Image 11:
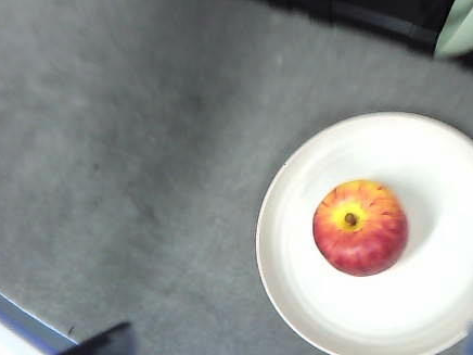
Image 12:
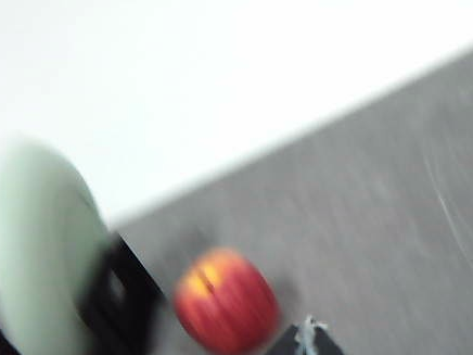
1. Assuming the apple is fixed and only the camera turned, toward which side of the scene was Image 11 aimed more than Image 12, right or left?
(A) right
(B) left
(B) left
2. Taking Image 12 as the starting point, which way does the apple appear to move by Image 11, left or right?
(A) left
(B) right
(B) right
